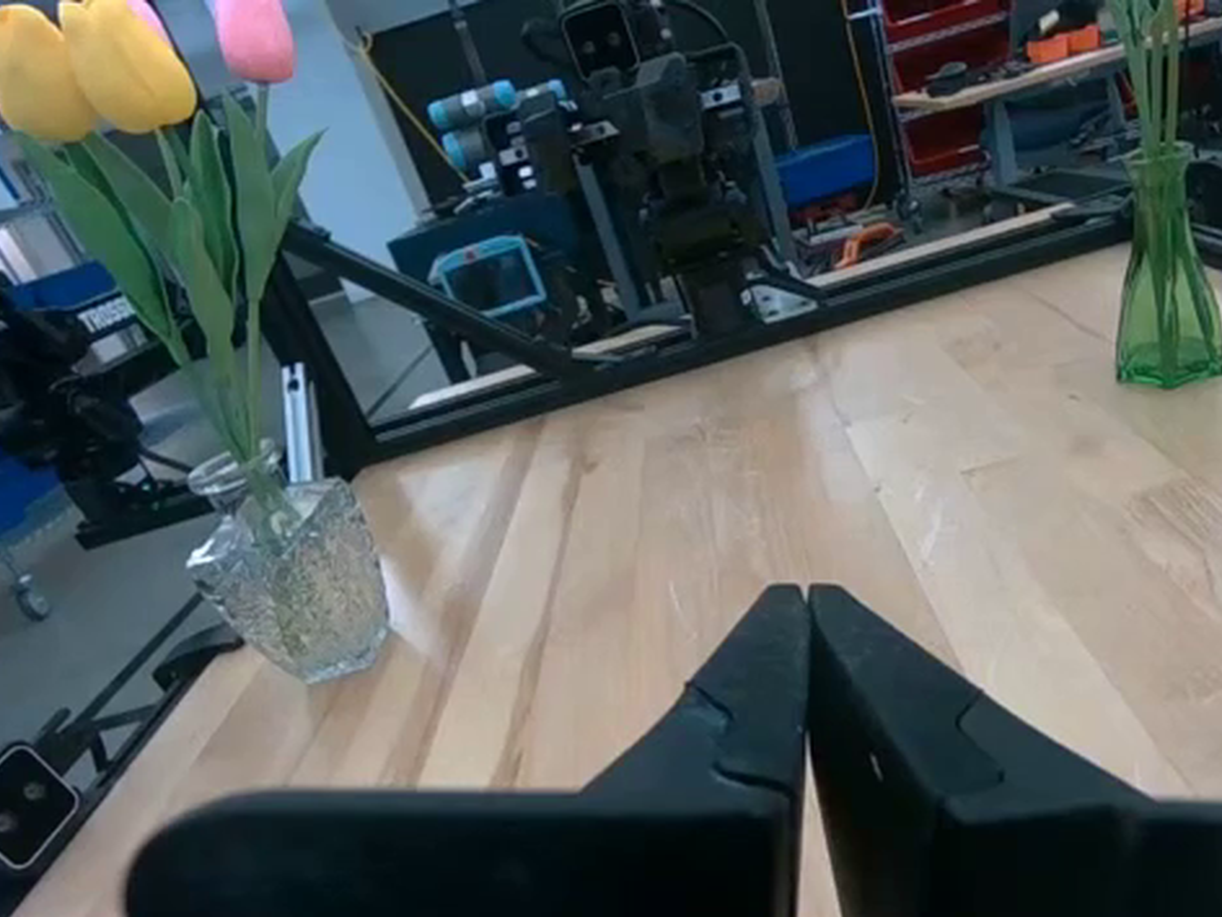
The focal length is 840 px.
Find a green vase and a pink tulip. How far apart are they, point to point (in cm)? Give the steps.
Green vase: at (1174, 350), depth ≈ 46.9 cm
Pink tulip: at (252, 37), depth ≈ 43.4 cm
Gap across the image ≈ 52.4 cm
Depth gap = 46.9 - 43.4 = 3.5 cm
Total distance = √(gap across the image² + depth gap²) = √(52.4² + 3.5²) = 52.5 cm
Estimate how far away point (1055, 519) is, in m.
0.396
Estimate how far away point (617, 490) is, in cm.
56.3
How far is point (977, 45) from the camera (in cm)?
458.7
